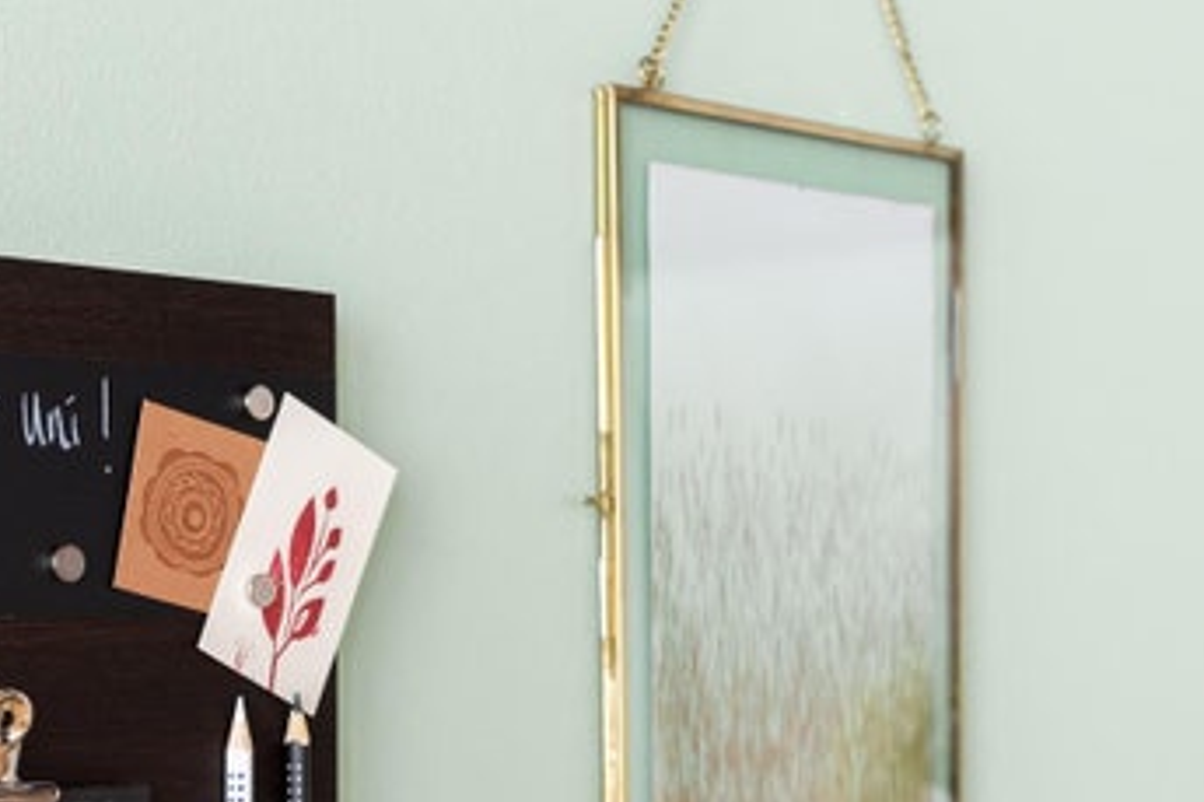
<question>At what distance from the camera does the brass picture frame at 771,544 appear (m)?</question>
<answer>1.273</answer>
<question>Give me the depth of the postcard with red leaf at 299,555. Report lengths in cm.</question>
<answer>110.8</answer>
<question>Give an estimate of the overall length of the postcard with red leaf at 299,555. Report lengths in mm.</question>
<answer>81</answer>
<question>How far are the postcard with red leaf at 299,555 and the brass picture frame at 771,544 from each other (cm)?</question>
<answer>22.7</answer>
